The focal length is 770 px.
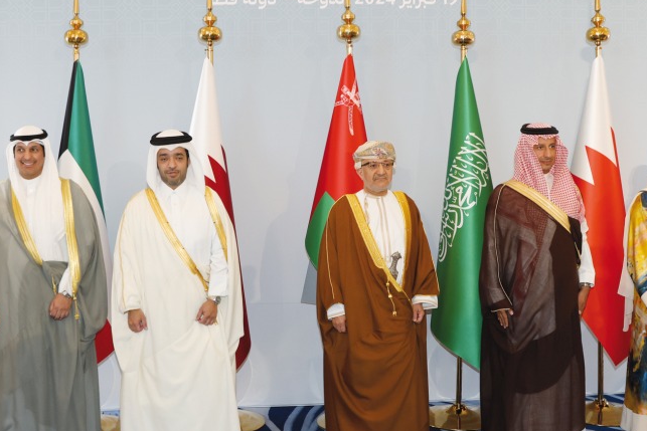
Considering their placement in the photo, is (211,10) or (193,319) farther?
(211,10)

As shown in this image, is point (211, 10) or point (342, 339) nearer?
point (342, 339)

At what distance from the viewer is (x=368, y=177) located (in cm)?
360

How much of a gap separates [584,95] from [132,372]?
117 inches

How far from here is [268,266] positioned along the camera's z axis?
4.42 meters

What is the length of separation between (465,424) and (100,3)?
304cm

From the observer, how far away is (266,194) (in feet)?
14.5

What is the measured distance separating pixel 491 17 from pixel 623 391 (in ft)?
7.71

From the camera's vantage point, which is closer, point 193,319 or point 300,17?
point 193,319

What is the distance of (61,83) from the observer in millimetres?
4264

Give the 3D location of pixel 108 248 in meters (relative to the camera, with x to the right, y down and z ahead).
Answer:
(-1.09, 0.17, 3.84)

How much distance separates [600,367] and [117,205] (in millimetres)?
2753

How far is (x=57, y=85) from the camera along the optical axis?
4.26 metres

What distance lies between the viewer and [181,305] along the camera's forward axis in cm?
339

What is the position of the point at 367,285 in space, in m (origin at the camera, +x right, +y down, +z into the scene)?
(0.20, 0.32, 3.54)

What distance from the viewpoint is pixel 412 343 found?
3572mm

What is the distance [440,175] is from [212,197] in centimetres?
154

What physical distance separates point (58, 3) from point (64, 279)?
1.75 meters

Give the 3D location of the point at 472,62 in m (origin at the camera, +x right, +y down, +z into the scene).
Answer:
(0.86, -0.89, 4.52)

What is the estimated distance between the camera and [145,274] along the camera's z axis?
3403 millimetres

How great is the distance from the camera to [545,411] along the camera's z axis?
360cm
